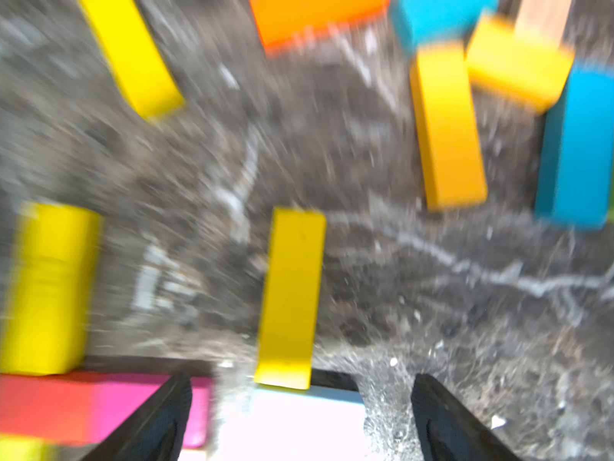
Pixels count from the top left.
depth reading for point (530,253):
0.165 m
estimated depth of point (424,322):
0.159 m
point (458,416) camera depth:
0.071 m
